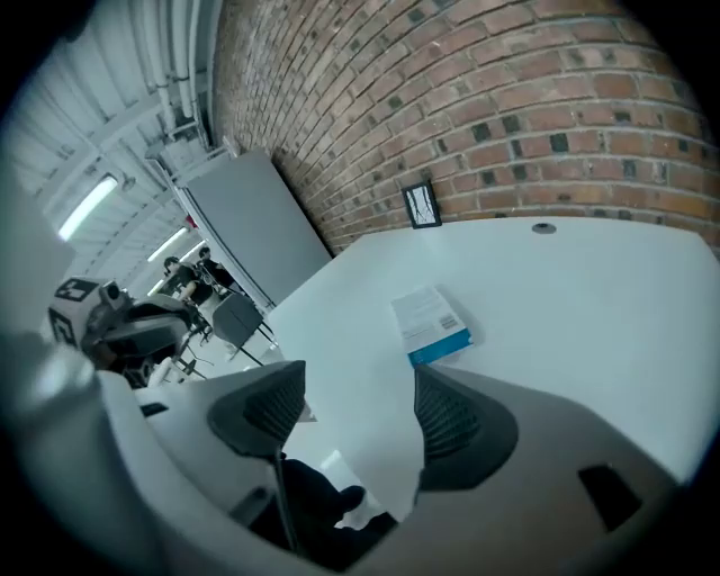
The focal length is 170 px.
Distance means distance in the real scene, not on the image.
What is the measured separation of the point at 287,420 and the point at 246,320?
1687 mm

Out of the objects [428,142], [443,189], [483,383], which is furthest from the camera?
[443,189]

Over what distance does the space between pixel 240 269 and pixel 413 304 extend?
0.93 m

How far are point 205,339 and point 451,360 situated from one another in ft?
14.47

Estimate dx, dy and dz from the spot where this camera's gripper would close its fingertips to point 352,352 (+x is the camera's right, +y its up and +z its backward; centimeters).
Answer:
(-0.2, -7.2, -18.4)

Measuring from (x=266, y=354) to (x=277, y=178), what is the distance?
6.002 feet

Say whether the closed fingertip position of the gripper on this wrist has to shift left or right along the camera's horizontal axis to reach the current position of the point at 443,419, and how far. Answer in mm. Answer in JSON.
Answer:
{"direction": "right", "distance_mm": 46}

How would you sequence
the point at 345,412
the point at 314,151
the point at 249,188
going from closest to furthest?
the point at 345,412 → the point at 314,151 → the point at 249,188

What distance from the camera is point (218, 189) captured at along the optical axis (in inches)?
27.46

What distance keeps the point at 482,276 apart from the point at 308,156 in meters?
0.91

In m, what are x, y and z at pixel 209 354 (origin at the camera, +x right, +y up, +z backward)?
(-2.822, -1.374, -2.485)

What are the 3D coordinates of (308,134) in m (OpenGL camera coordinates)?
(-0.226, 0.684, -0.618)

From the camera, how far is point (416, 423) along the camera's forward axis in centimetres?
15.5

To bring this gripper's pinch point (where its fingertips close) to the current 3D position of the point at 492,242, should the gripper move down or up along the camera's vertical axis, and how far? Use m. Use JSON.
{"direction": "up", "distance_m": 0.147}

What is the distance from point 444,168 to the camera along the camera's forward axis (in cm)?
40.8

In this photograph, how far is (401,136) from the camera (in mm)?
418

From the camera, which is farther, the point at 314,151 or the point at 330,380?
the point at 314,151

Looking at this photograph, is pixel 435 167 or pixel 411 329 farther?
pixel 435 167

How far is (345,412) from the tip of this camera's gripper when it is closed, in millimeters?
161

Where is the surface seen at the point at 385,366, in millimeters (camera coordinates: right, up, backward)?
(41, -125, -238)

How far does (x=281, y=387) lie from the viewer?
69 mm

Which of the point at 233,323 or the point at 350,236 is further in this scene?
the point at 233,323

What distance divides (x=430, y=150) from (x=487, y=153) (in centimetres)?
16.1

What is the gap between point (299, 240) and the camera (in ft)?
3.37

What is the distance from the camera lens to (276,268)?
958 millimetres

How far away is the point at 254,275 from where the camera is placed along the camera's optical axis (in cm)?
88.4

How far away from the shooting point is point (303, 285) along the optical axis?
0.71 metres
